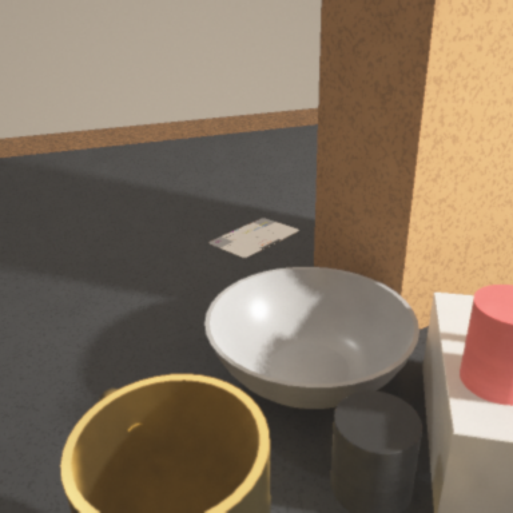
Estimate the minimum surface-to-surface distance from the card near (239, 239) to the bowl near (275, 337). 12.0 centimetres
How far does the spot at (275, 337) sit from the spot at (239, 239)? 18.6 centimetres
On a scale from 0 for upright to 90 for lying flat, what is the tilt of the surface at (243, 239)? 90 deg
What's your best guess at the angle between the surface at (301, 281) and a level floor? 69 deg
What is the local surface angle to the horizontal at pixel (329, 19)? 90 deg
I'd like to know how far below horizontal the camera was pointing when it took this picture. 27 deg
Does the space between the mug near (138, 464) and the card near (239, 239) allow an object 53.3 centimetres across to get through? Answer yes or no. no
